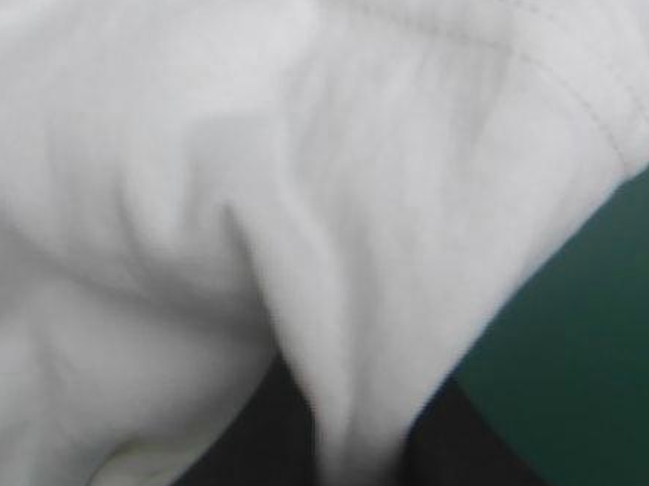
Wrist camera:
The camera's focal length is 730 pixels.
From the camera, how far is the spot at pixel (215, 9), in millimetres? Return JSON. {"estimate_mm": 124}
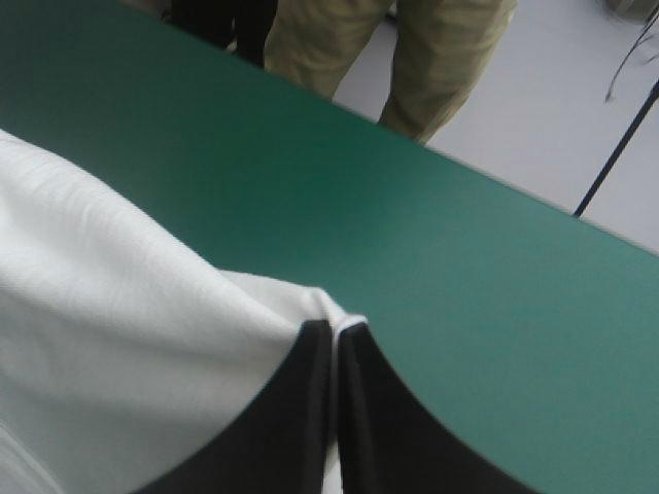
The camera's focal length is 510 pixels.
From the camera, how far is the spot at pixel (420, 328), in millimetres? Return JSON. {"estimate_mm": 466}
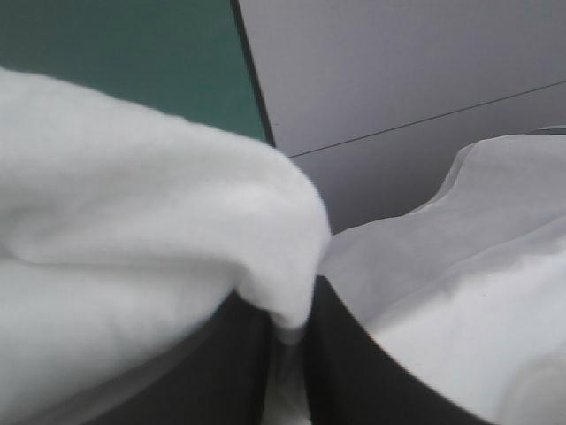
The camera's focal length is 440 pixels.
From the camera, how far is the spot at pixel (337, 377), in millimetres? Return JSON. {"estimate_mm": 73}
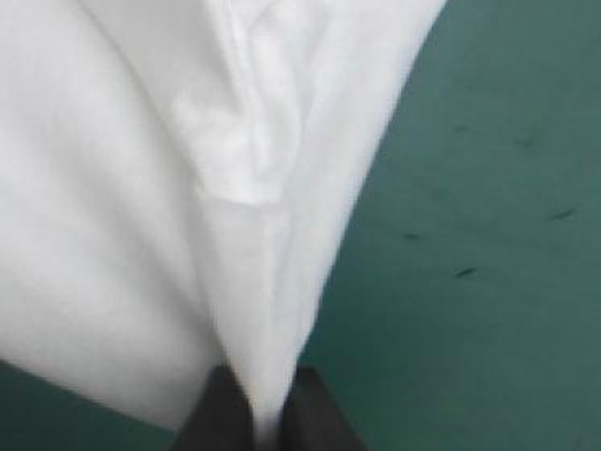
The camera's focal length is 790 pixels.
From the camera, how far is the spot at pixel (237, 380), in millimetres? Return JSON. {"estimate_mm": 112}
